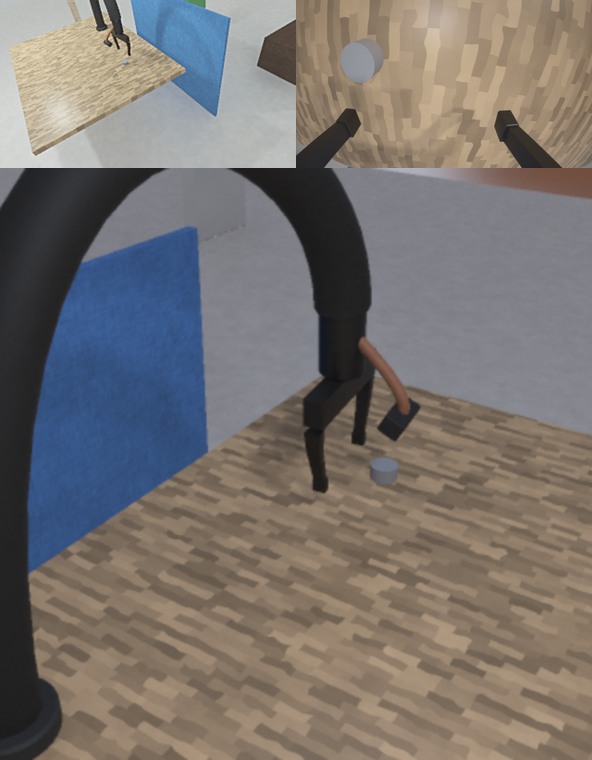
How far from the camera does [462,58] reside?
0.392 feet

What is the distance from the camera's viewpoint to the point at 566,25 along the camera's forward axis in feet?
0.32

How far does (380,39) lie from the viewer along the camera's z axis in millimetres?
114

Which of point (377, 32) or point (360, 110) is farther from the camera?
point (360, 110)

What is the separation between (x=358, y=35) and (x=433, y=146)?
148 mm

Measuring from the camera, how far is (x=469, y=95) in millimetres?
135

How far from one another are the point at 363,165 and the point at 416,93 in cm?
19.3

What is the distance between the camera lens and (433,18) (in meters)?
0.11

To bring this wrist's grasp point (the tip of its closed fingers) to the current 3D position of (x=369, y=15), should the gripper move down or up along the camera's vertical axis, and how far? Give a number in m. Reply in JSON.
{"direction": "up", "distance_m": 0.083}

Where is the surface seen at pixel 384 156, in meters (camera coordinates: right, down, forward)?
(-0.087, 0.106, 0.186)

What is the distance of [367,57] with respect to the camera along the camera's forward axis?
10.2 cm

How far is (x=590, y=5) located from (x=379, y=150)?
0.32m

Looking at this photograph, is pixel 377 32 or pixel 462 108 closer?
pixel 377 32

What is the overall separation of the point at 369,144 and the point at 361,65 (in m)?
0.13

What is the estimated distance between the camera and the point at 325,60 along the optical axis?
122 millimetres

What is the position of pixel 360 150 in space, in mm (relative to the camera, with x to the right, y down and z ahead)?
(-129, 103, 186)

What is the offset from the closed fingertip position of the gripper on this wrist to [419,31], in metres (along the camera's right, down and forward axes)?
(-0.004, -0.067, 0.009)

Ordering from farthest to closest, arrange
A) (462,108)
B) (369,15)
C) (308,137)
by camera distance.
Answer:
(308,137) > (462,108) > (369,15)

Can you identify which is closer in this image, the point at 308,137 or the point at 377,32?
the point at 377,32

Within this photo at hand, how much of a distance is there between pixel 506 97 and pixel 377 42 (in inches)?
5.07

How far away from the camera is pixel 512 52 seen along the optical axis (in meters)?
0.12

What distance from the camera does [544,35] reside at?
0.11 meters

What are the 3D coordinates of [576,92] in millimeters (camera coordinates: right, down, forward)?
(165, 11, 130)

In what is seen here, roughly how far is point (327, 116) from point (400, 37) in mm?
160

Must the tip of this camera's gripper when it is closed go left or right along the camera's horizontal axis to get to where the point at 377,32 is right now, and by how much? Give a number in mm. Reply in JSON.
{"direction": "left", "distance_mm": 41}

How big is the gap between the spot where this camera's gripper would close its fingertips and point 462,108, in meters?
0.05

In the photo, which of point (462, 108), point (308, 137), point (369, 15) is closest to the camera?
point (369, 15)
